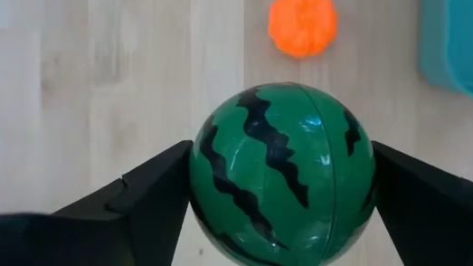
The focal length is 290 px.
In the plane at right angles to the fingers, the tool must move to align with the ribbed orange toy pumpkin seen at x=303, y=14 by 22 mm right and 46 mm up.
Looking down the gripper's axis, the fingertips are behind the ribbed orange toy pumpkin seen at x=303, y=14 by 118 mm.
